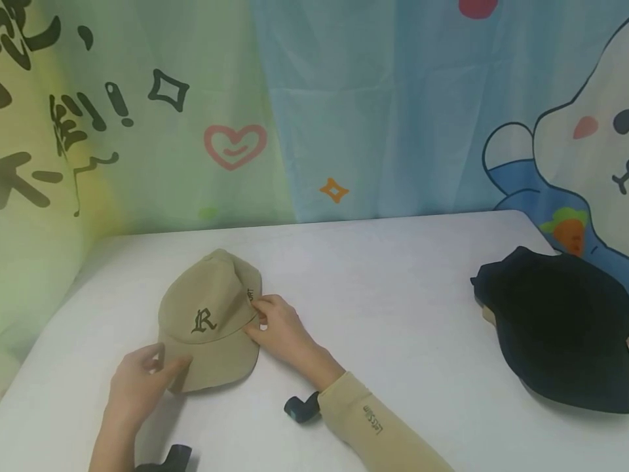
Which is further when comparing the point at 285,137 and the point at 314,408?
the point at 285,137

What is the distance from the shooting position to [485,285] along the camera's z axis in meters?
0.579

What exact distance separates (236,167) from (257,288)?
0.275 meters

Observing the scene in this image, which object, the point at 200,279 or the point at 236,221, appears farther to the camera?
the point at 236,221

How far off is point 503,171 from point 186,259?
2.303 ft

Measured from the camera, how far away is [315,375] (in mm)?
446

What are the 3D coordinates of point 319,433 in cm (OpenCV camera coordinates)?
(0.7, 30.1, 44.4)

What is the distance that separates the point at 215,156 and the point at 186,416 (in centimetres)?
49.2

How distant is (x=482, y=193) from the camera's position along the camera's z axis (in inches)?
28.74

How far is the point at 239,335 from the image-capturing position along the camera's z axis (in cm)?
53.0

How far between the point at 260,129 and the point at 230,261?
0.279m

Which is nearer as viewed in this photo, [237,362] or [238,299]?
[237,362]

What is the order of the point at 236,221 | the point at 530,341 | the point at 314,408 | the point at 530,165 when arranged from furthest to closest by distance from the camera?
the point at 236,221, the point at 530,165, the point at 530,341, the point at 314,408

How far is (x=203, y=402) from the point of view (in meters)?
0.480

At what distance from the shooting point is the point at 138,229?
732 millimetres

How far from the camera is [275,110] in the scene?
0.557 meters

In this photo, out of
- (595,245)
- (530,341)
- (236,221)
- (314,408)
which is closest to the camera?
(314,408)

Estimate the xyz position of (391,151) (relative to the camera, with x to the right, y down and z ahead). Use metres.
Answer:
(0.142, -0.174, 0.600)

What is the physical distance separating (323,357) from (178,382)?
231 mm

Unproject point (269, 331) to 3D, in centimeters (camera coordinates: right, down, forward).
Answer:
(-7.0, 16.4, 49.7)

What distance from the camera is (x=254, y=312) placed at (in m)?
0.575

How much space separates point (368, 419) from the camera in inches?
15.40

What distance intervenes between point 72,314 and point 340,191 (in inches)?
22.86
